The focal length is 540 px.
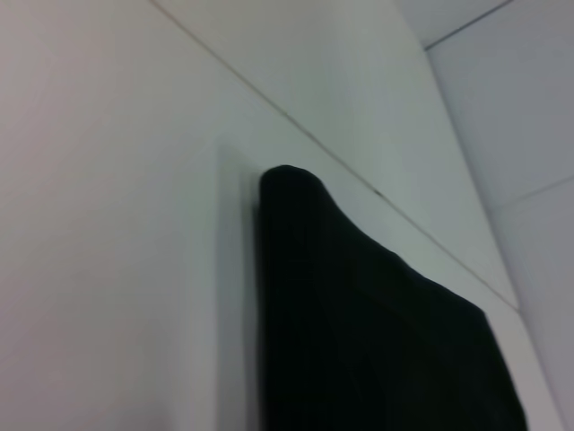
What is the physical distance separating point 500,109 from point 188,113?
82.3cm

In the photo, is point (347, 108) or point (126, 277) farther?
point (347, 108)

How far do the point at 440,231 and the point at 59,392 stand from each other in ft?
1.73

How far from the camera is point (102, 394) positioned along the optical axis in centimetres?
17.0

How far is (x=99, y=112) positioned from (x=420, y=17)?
0.93m

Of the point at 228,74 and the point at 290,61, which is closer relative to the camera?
the point at 228,74

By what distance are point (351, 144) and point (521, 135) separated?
57.4 centimetres

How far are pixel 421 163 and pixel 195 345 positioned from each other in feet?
1.70

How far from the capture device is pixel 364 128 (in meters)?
0.53

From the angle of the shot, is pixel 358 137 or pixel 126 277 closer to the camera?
pixel 126 277

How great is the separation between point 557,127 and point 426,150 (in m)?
0.31

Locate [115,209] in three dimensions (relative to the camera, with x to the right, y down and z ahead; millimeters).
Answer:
(-63, -4, 208)

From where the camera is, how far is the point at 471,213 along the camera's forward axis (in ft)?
2.69

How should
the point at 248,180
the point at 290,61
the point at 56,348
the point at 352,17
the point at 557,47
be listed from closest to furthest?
the point at 56,348 → the point at 248,180 → the point at 290,61 → the point at 352,17 → the point at 557,47

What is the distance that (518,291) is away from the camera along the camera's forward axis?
0.85m

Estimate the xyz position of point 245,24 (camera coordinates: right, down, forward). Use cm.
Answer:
(-2.5, -13.7, 38.8)

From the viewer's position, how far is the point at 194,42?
314 millimetres

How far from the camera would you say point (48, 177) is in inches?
7.41

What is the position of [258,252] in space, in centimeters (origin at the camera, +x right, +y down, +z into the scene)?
(-1.1, 1.7, 28.0)

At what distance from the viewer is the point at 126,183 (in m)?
0.22

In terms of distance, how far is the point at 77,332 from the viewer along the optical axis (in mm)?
172

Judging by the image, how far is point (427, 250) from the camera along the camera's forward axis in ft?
1.81

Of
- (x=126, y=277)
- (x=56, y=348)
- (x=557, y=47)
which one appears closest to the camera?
(x=56, y=348)
